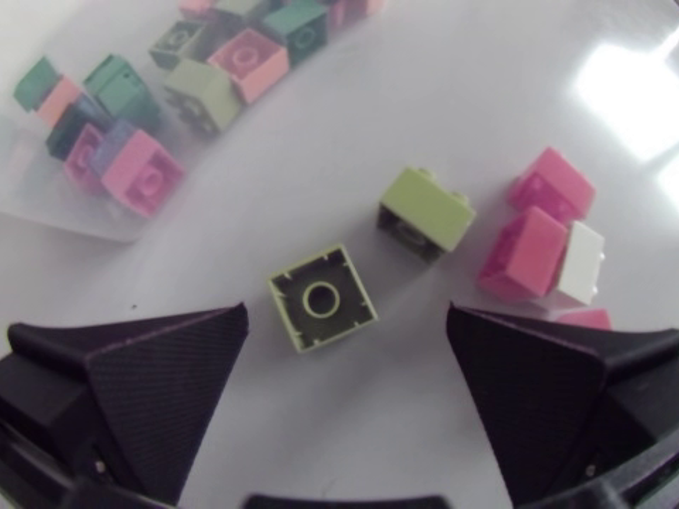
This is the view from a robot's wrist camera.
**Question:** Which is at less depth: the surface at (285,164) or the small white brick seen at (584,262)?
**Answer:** small white brick seen at (584,262)

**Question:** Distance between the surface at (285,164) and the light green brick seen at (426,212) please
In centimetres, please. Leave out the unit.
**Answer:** 7.7

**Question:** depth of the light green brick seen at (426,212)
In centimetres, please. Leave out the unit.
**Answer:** 11.0

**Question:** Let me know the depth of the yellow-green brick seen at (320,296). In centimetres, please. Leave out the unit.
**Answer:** 11.9

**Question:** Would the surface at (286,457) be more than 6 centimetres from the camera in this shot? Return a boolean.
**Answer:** true

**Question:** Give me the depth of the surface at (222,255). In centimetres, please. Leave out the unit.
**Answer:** 14.4

